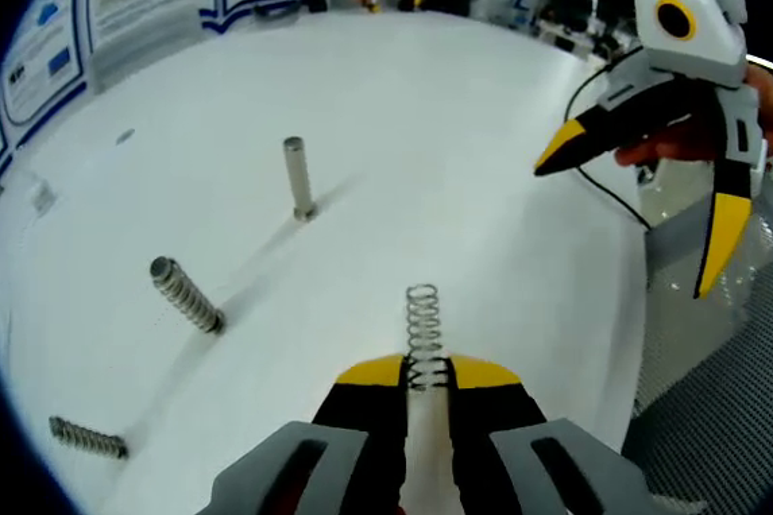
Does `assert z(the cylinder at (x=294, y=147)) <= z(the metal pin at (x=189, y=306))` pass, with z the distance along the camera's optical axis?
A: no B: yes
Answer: A
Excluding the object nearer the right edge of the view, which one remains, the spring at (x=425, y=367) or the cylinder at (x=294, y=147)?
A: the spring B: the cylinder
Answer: B
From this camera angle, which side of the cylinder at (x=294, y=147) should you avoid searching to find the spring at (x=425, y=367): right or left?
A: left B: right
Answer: A
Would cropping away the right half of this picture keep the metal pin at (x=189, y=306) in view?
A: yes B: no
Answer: A
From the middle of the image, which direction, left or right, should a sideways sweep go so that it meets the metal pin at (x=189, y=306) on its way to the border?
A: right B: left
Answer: B
